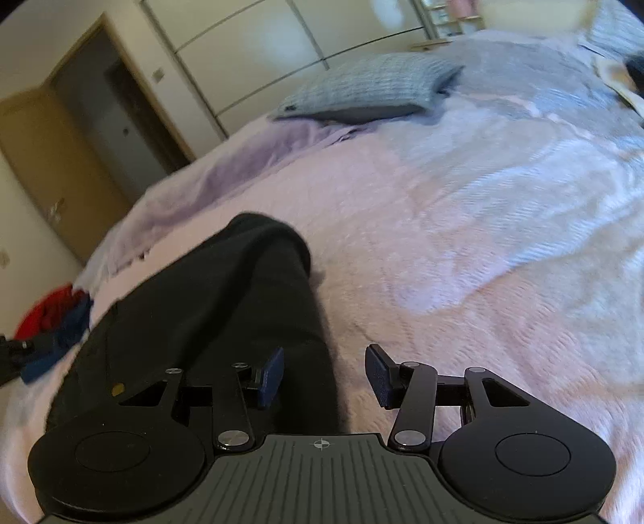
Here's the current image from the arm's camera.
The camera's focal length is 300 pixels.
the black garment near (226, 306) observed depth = 21.2 cm.
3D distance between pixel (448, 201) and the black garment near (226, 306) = 23.4 cm.
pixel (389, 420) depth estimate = 15.6 cm.
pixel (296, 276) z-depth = 23.2 cm.
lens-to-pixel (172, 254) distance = 58.1 cm.
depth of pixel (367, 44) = 161.1 cm.
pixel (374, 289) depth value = 24.0 cm.
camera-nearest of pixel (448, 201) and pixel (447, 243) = Pixel (447, 243).
